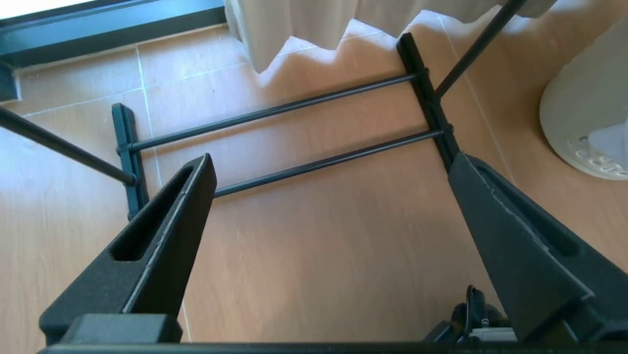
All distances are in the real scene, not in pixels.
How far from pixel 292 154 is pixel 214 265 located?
12.66 inches

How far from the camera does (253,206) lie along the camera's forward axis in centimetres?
77.9

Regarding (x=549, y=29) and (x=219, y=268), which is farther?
(x=549, y=29)

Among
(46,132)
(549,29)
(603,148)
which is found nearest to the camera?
(46,132)

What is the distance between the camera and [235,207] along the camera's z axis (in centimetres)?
77.7

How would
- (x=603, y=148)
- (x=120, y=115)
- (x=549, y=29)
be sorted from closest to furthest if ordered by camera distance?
(x=603, y=148)
(x=120, y=115)
(x=549, y=29)

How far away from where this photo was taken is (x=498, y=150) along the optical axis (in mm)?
833

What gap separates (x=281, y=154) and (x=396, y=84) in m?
0.372

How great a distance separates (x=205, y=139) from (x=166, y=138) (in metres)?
0.091

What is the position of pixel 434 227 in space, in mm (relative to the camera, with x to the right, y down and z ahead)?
(301, 121, 780)

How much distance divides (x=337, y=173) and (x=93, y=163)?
0.516 metres

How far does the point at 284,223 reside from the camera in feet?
2.533

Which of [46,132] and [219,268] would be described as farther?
[219,268]

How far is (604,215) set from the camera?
798 mm

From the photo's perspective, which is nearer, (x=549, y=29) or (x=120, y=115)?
(x=120, y=115)

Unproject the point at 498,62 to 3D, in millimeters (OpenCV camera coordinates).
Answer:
(532, -325, 900)

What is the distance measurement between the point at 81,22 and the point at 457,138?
1012 mm

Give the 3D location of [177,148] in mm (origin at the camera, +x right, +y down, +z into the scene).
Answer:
(-334, -73, 808)

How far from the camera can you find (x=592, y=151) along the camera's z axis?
73.0 cm

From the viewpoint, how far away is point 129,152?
75.5 cm

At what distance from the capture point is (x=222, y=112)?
0.835 metres

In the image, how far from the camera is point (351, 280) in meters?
0.745

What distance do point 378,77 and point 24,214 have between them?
945 millimetres
